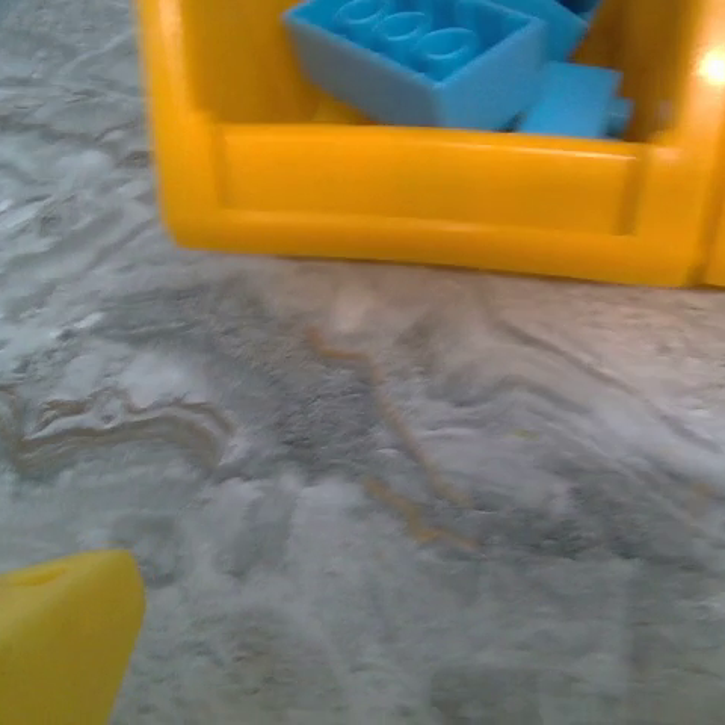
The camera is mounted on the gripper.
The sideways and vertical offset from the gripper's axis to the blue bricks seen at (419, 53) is 4 millimetres left and 77 millimetres up.
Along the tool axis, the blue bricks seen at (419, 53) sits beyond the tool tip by 82 millimetres.
